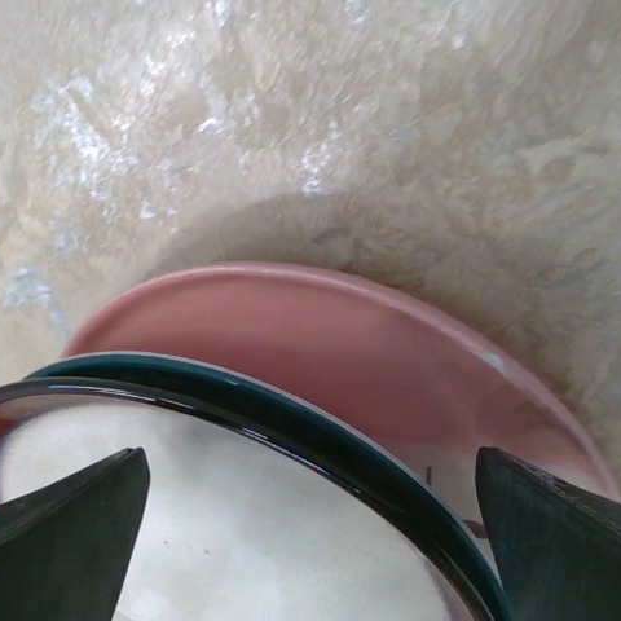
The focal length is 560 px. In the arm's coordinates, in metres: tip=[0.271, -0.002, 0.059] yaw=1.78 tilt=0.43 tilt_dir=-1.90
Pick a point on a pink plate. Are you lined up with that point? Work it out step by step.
Pink plate: pixel (316, 330)
Where the gripper would land: (332, 411)
Error right in the picture ~ -0.007 m
Error up in the picture ~ 0.023 m
Picture right, in the arm's axes = (cos(yaw), sin(yaw)) = (cos(1.78), sin(1.78)) = (-0.208, 0.978)
Picture up, in the arm's axes = (-sin(yaw), cos(yaw)) = (-0.978, -0.208)
Move = error right * picture right + error up * picture up = -0.007 * (-0.208, 0.978) + 0.023 * (-0.978, -0.208) = (-0.021, -0.012) m
Target = tip + move = (0.271, -0.002) + (-0.021, -0.012) = (0.250, -0.014) m
Distance to move = sqrt((-0.021)**2 + (-0.012)**2) = 0.024 m
Lined up (within 0.02 m)? 0.024 >= 0.02, so no
